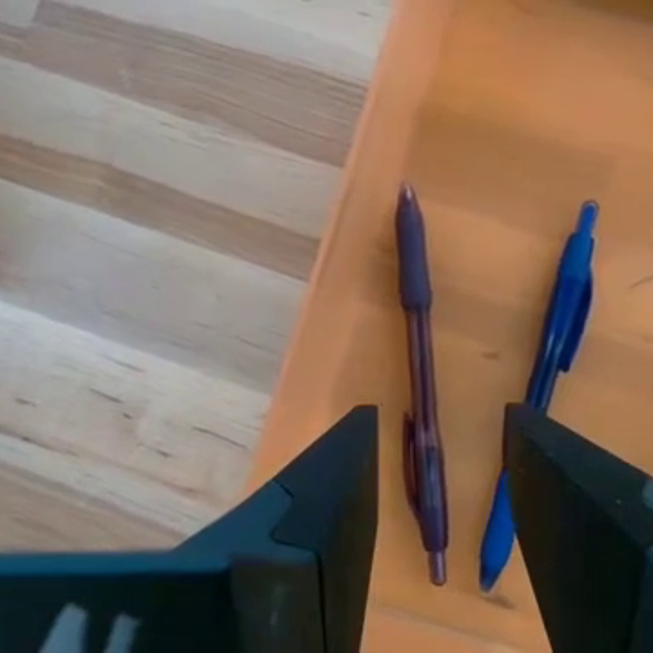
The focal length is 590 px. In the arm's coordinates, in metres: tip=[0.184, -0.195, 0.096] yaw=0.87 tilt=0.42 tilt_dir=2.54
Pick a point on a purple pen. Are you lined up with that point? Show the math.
Purple pen: pixel (418, 363)
Going straight down, the gripper lands at: (435, 396)
Error right in the picture ≈ -0.006 m
Error up in the picture ≈ 0.012 m
Picture right, in the arm's axes = (cos(yaw), sin(yaw)) = (cos(0.87), sin(0.87)) = (0.645, 0.764)
Picture up, in the arm's axes = (-sin(yaw), cos(yaw)) = (-0.764, 0.645)
Move = error right × picture right + error up × picture up = -0.006 × (0.645, 0.764) + 0.012 × (-0.764, 0.645) = (-0.013, 0.003) m
Goal = tip + move = (0.184, -0.195) + (-0.013, 0.003) = (0.171, -0.192) m
Length of the move = √((-0.013)² + 0.003²) = 0.013 m
Lined up (within 0.02 m)? 0.013 < 0.02, so yes
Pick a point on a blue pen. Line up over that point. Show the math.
Blue pen: pixel (548, 392)
Going straight down, the gripper lands at: (435, 396)
Error right in the picture ≈ 0.041 m
Error up in the picture ≈ 0.002 m
Picture right, in the arm's axes = (cos(yaw), sin(yaw)) = (cos(0.87), sin(0.87)) = (0.645, 0.764)
Picture up, in the arm's axes = (-sin(yaw), cos(yaw)) = (-0.764, 0.645)
Move = error right × picture right + error up × picture up = 0.041 × (0.645, 0.764) + 0.002 × (-0.764, 0.645) = (0.025, 0.033) m
Goal = tip + move = (0.184, -0.195) + (0.025, 0.033) = (0.209, -0.162) m
Length of the move = √(0.025² + 0.033²) = 0.041 m
Lined up before the move (within 0.02 m)? 0.041 ≥ 0.02, so no
